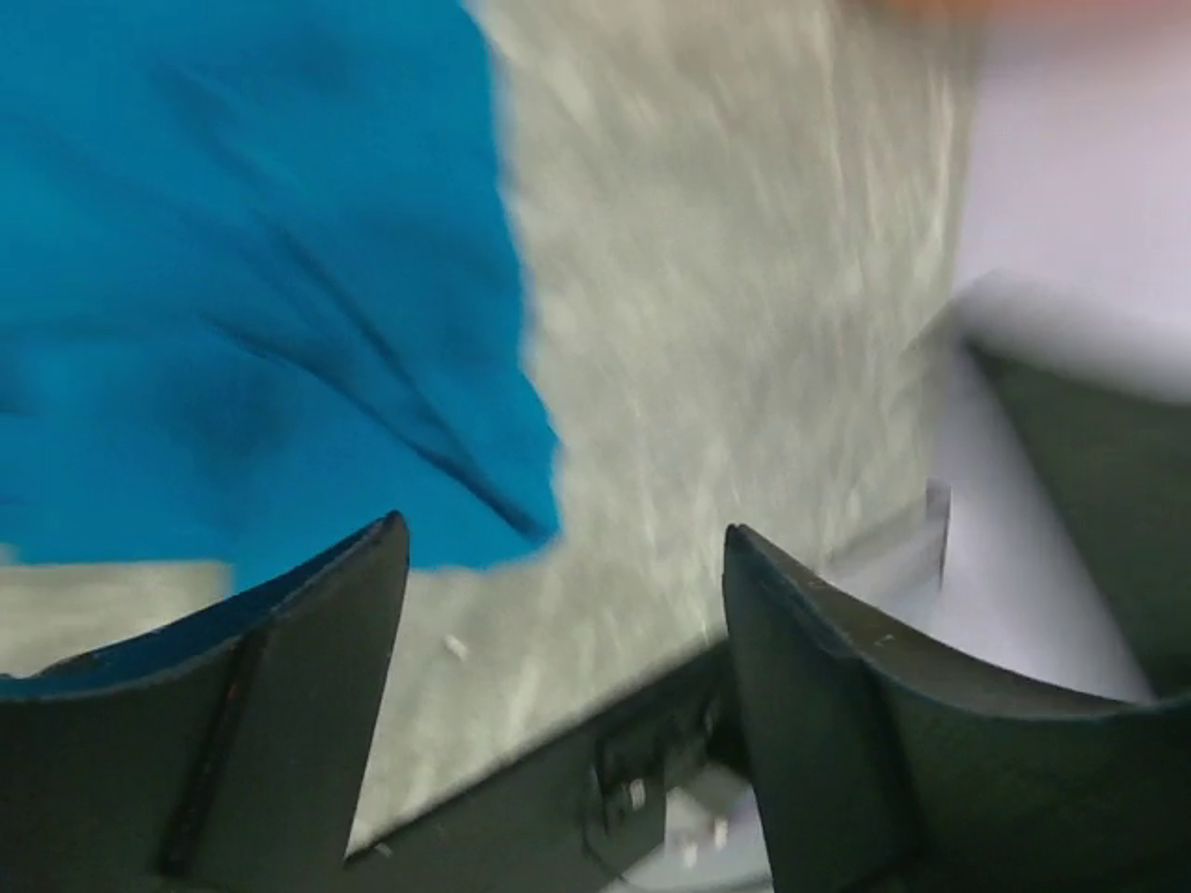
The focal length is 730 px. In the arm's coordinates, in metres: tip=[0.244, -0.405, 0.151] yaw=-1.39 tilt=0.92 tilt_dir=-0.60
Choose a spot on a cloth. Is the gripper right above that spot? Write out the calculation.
Cloth: at (263, 287)
Spot straight below the gripper: (319, 424)
Error right in the picture ≈ -0.012 m
Error up in the picture ≈ 0.045 m
Picture right, in the arm's axes = (cos(yaw), sin(yaw)) = (cos(-1.39), sin(-1.39)) = (0.180, -0.984)
Picture up, in the arm's axes = (-sin(yaw), cos(yaw)) = (0.984, 0.180)
Move = error right × picture right + error up × picture up = -0.012 × (0.180, -0.984) + 0.045 × (0.984, 0.180) = (0.042, 0.020) m
New position = tip + move = (0.244, -0.405) + (0.042, 0.020) = (0.286, -0.385) m
Length of the move = √(0.042² + 0.020²) = 0.047 m
Lined up (within 0.02 m)? 0.047 ≥ 0.02, so no
